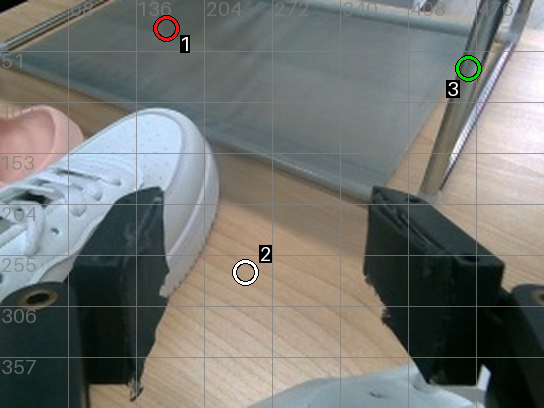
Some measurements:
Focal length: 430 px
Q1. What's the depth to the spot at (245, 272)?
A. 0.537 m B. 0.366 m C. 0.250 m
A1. C.

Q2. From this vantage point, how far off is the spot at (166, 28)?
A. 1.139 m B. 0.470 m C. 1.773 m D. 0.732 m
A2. B.

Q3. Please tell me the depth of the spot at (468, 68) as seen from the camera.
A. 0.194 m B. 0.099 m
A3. A.

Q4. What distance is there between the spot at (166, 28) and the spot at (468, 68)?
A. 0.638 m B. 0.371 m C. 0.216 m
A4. B.

